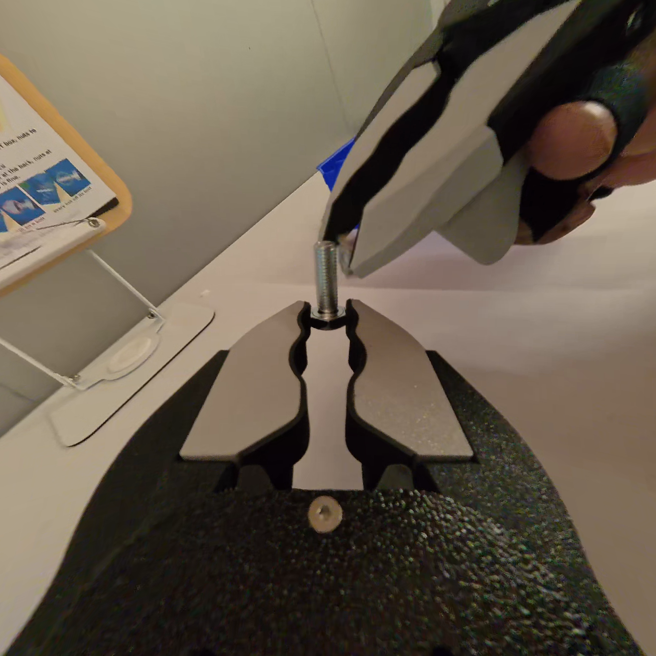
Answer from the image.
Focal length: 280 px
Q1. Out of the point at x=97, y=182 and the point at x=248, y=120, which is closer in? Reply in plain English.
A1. The point at x=97, y=182 is closest.

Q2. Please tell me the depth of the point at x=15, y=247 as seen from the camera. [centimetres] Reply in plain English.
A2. Depth: 31.9 centimetres.

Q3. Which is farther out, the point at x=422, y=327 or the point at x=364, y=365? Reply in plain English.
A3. It would be the point at x=422, y=327.

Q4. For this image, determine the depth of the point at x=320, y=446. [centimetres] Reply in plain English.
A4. Approximately 19.4 centimetres.

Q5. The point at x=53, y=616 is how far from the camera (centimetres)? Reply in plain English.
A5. The camera is 4.1 centimetres from the point at x=53, y=616.

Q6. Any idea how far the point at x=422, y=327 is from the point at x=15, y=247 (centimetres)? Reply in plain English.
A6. Estimated: 46.1 centimetres.

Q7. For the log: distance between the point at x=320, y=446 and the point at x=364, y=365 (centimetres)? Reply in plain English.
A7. Straight line: 12.7 centimetres.

